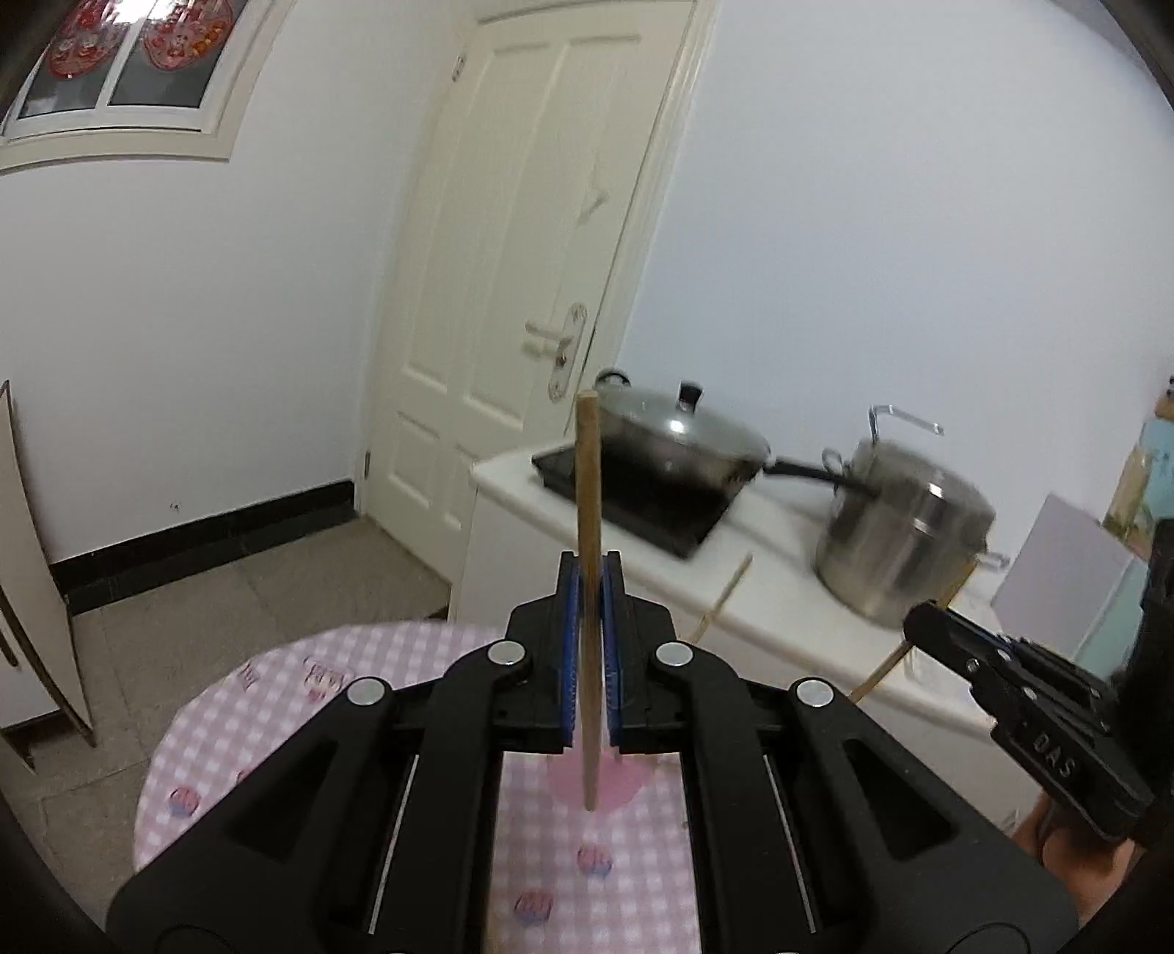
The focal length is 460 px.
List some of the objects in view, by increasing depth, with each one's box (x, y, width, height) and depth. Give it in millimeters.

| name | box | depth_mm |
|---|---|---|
| stainless steel pot | [814, 405, 195, 223] | 502 |
| stainless steel pot | [596, 369, 276, 127] | 617 |
| black induction cooktop | [532, 446, 200, 112] | 623 |
| white door | [366, 0, 326, 580] | 1103 |

